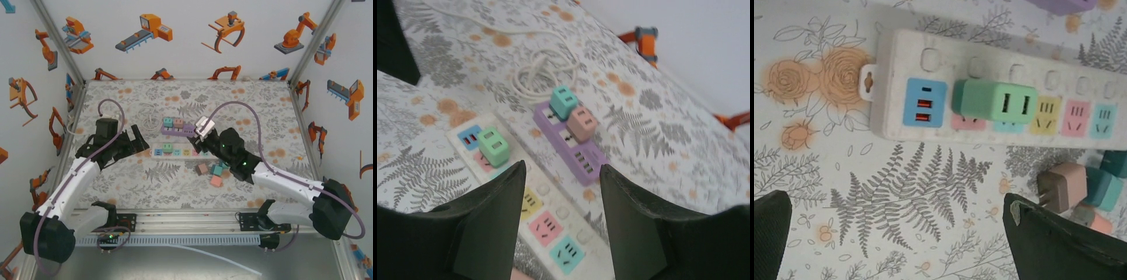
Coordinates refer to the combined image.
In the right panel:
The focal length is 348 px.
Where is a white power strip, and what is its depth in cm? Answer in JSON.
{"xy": [924, 62], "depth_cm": 24.5}
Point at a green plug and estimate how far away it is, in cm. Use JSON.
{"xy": [995, 102], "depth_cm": 22.3}
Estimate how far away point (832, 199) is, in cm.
27.2
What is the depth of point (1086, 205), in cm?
39.7
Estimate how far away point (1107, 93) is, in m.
0.34
